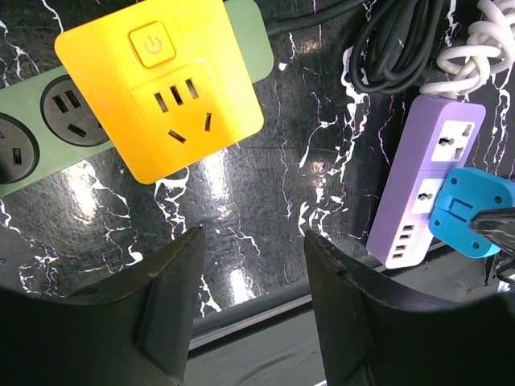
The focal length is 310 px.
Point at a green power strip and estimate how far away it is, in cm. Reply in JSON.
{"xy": [20, 100], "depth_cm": 15.1}
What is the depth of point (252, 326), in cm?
31.2
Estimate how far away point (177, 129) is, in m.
0.123
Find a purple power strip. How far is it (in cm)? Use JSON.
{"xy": [442, 128], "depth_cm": 24.4}
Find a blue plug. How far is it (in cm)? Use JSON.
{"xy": [471, 190], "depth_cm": 24.4}
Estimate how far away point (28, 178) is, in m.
0.165
